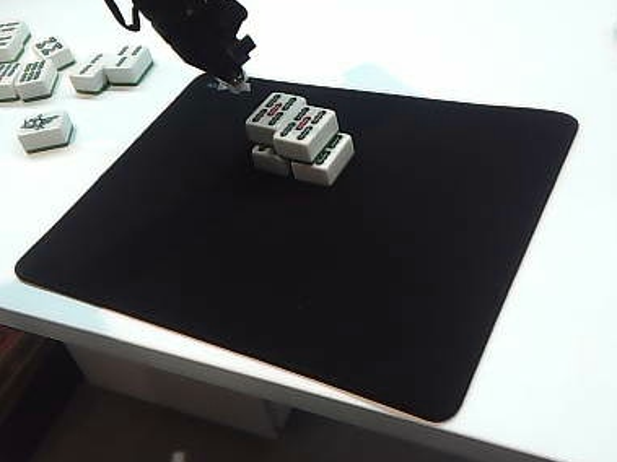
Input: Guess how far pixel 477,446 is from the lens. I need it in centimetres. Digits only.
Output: 41.0
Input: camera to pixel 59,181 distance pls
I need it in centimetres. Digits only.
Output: 65.5
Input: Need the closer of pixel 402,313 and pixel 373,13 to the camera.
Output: pixel 402,313
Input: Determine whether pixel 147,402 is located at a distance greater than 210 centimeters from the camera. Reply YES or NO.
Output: NO
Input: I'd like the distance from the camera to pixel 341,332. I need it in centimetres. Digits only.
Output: 47.0
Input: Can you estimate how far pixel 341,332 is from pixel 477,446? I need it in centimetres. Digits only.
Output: 10.6
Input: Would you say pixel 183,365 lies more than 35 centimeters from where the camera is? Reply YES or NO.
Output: YES
